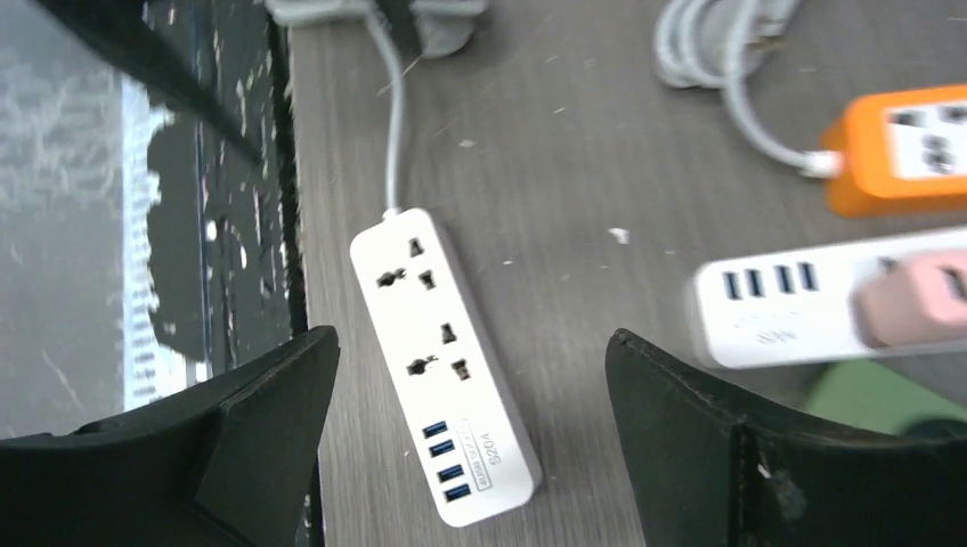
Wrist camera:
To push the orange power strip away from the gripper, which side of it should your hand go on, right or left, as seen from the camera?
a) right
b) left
b) left
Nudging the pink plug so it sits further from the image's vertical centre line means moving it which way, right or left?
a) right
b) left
a) right
